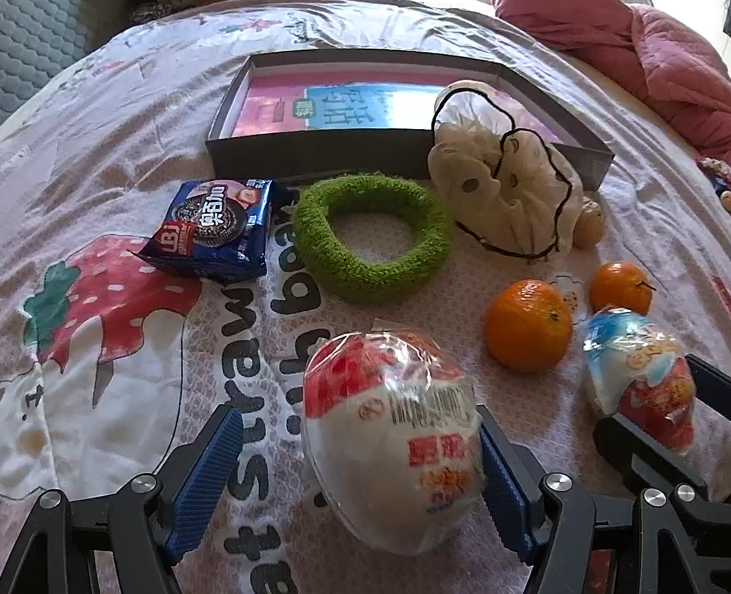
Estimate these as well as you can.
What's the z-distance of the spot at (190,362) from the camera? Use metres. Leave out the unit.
0.133
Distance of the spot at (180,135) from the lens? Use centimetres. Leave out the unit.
24.8
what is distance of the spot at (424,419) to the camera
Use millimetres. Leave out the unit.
84
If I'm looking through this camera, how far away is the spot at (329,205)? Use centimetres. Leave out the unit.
16.8
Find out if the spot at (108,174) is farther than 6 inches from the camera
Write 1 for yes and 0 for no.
1
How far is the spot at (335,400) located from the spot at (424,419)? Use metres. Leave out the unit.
0.023
